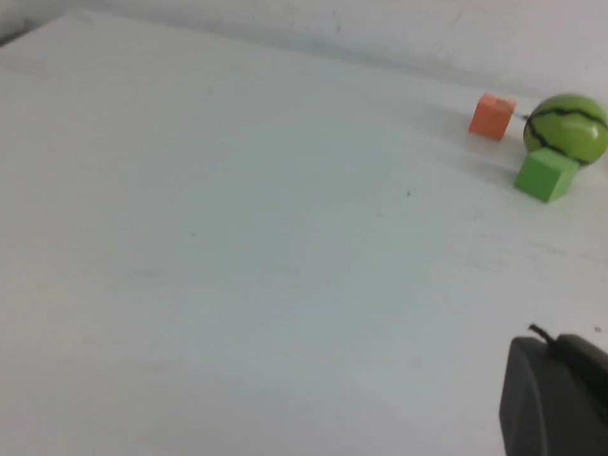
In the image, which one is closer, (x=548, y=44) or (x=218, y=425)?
(x=218, y=425)

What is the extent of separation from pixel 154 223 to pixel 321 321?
0.444ft

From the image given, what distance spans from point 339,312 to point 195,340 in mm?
85

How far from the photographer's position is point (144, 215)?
38.8 cm

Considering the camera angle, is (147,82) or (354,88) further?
(354,88)

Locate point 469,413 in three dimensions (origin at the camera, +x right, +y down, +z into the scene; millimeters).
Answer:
(83, 94, 285)

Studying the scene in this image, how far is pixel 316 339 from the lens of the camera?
31.3 centimetres

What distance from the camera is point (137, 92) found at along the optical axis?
0.558m

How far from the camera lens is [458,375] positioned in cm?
30.6

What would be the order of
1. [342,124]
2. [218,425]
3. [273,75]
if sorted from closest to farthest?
[218,425] < [342,124] < [273,75]

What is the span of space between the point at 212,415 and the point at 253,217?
17.1 centimetres

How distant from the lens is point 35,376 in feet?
0.879

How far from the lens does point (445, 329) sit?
0.336 metres

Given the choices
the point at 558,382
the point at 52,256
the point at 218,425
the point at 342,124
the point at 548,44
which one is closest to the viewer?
the point at 558,382

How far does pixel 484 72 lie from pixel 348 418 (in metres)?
0.602

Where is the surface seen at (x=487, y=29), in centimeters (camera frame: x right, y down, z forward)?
(23.2, -25.1, 72.0)

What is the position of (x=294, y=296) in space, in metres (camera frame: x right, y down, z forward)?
(-0.005, 0.041, 0.340)

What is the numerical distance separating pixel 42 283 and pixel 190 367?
3.99 inches

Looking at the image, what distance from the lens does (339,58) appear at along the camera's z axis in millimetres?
766

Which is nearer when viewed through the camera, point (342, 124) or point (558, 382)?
point (558, 382)

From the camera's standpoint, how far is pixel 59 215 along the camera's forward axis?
14.73 inches

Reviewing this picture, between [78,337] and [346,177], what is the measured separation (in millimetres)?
258

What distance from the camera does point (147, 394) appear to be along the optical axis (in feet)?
0.877
